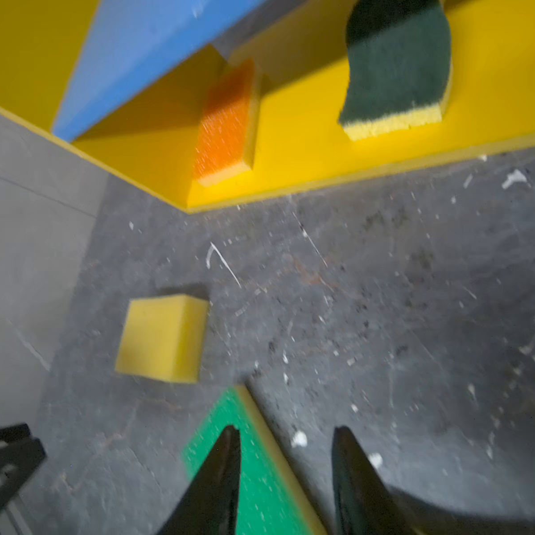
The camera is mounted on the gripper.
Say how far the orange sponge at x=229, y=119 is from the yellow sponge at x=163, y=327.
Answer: 0.201 meters
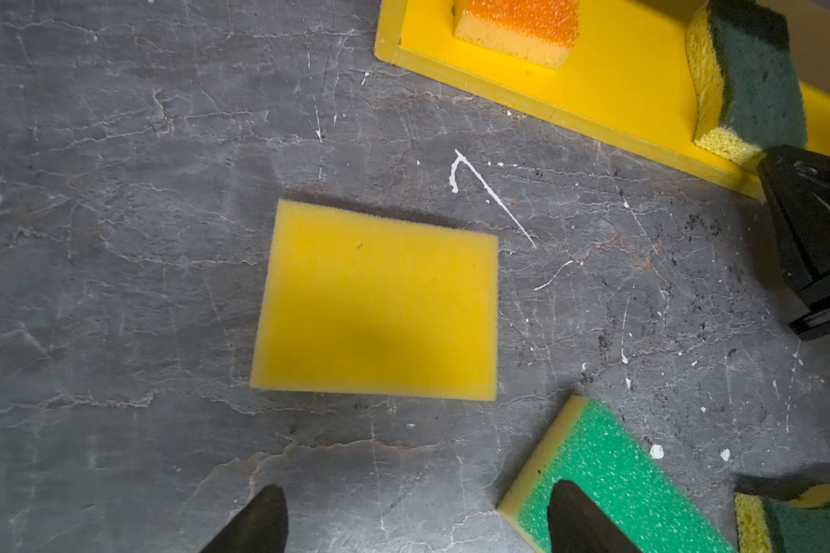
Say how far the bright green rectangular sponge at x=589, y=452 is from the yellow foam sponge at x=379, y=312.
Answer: 0.117 meters
